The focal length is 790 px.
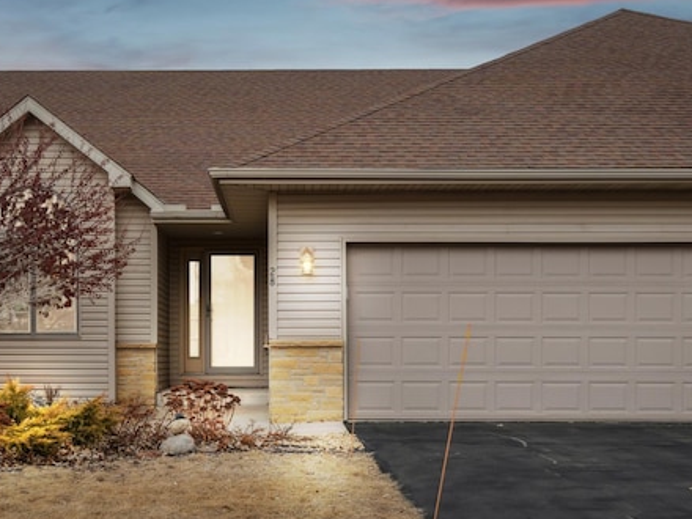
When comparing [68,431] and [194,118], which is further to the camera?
[194,118]

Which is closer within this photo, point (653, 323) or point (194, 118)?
point (653, 323)

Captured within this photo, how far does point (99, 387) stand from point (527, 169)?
7.32 metres

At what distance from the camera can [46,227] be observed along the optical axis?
982 centimetres

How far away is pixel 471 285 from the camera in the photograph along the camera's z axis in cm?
1060

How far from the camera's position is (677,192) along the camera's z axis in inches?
414

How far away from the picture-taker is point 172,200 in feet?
43.8

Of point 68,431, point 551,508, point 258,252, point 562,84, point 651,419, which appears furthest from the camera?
point 258,252

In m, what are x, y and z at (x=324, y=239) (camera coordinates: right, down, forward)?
(-0.28, -0.26, 10.46)

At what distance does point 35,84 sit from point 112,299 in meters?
8.08

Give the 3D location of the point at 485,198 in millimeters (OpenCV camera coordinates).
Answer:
(1862, -809, 10546)

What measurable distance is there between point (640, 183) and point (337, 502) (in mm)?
6251

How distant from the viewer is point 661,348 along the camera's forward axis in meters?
10.5

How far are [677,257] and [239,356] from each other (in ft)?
26.1

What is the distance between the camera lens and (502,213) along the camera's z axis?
34.6ft

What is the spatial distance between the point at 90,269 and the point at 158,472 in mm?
4548

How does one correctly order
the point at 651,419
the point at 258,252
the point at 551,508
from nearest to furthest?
the point at 551,508
the point at 651,419
the point at 258,252

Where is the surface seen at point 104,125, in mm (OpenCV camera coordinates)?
(-4915, -2735, 16174)

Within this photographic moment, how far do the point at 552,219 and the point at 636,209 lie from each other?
1.12m

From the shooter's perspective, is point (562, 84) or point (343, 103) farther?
point (343, 103)

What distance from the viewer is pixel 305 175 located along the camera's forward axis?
9.86 meters

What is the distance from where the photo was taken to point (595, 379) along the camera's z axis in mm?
10507

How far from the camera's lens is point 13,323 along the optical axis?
12547 mm
